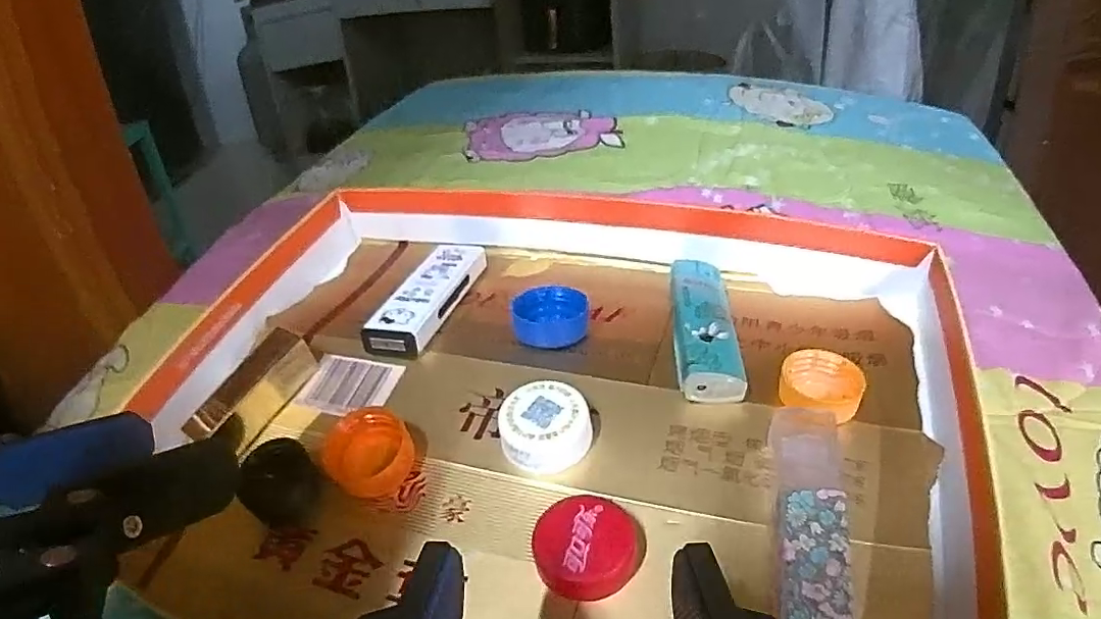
1. If crop_x is updated from the floral tube's center x to the white cap at (x=546, y=424)'s center x, does the crop move toward the left or right?
[a] right
[b] left
[b]
2. To tow the floral tube over to the white cap at (x=546, y=424), which way should the robot drag it, left or right?
[a] left
[b] right
[a]
3. Sweeping a ruler's edge bottom-to-top across the picture, which object does it meet first, the white cap at (x=546, y=424) or the floral tube?
[a] the floral tube
[b] the white cap
[a]
4. Which way should the gripper drift, left or right, to steer clear of the orange-rimmed tray at (x=957, y=351)?
[a] left
[b] right
[a]
5. If the goal is to get the orange-rimmed tray at (x=957, y=351) farther from the photo's vertical midline, should I tap its left or right side?
[a] left
[b] right
[a]
